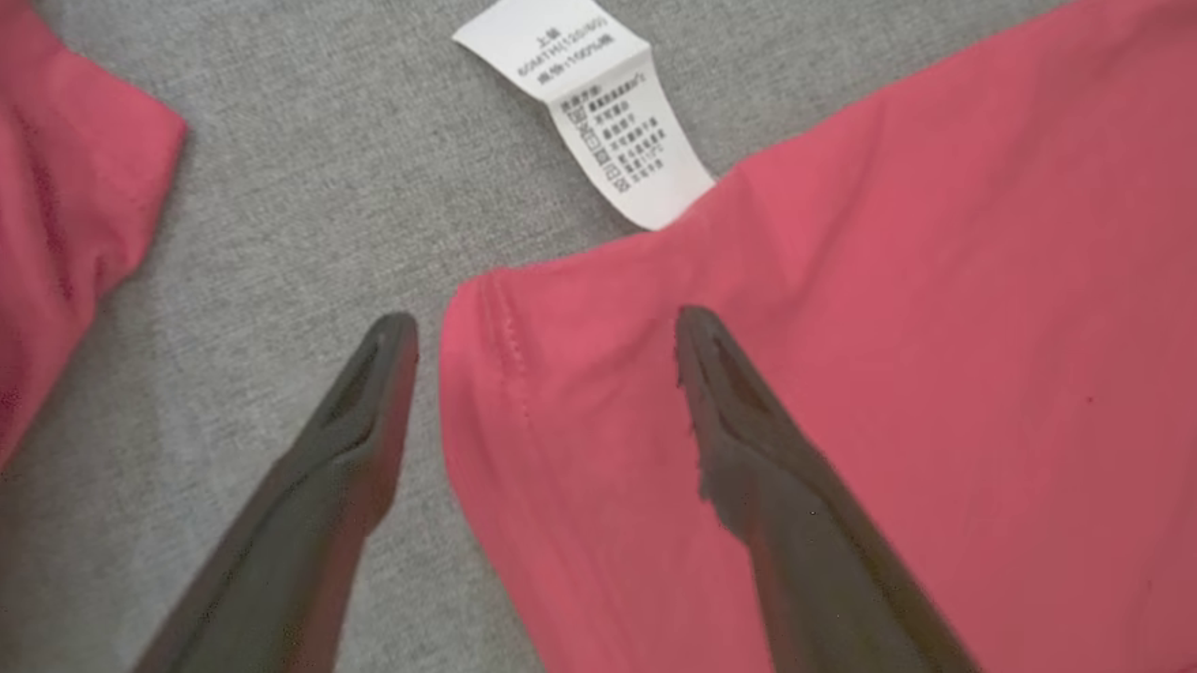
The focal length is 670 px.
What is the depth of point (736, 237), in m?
0.14
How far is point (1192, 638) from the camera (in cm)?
14.0
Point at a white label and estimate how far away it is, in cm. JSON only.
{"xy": [548, 36], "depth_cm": 13.5}
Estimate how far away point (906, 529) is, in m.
0.14
